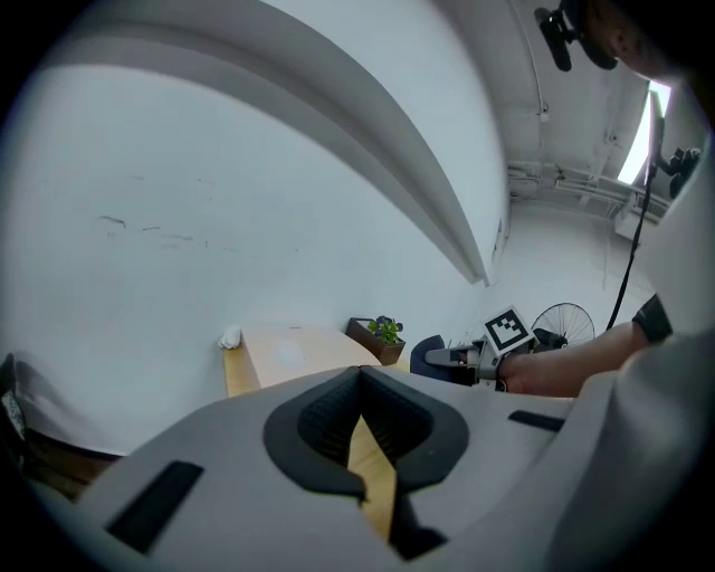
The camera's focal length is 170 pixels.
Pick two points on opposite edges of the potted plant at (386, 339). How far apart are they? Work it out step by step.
Physical span ≈ 19.6 cm
Edge pixels: (361, 319), (401, 351)
Span in the image = √((401 − 361)² + (351 − 319)²) = 51 px
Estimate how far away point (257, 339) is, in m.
0.364
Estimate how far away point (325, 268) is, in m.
0.521
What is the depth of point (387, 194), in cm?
58.2
